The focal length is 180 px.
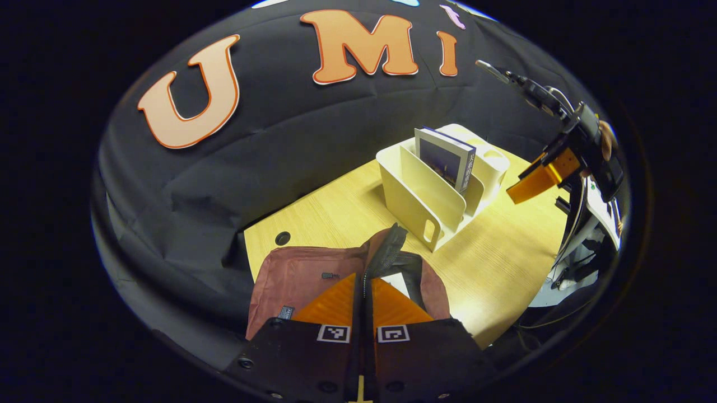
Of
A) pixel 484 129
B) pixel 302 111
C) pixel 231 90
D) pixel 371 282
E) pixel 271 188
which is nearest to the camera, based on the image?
pixel 371 282

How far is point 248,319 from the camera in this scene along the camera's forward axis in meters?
0.236

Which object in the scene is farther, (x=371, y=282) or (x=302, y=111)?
(x=302, y=111)

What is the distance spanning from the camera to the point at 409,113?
573mm

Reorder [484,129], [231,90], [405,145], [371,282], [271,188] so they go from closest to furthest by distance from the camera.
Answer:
[371,282]
[231,90]
[405,145]
[271,188]
[484,129]

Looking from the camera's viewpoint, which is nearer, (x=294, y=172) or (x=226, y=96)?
(x=226, y=96)

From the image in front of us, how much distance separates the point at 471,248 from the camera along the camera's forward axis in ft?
1.254

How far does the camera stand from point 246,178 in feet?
1.452

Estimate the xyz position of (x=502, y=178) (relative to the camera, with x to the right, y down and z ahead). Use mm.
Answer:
(449, -92, 415)

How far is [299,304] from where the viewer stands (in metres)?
0.282

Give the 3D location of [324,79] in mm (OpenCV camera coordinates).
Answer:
(-81, -352, 336)

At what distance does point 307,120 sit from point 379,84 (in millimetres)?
254

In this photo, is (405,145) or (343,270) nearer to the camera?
(343,270)

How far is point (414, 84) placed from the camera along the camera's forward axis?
464mm

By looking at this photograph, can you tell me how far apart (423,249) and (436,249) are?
0.034 meters

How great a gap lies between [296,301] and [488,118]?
1.574 metres

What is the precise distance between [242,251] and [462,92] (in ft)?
4.110

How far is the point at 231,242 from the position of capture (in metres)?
0.513

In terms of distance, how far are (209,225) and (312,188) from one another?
407 mm

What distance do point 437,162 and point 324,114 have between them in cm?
33.1

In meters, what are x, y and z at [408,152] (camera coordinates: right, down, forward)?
(0.131, -0.151, 0.424)

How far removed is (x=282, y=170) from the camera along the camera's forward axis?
0.498 metres

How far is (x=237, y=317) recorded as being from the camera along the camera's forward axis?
0.368 m
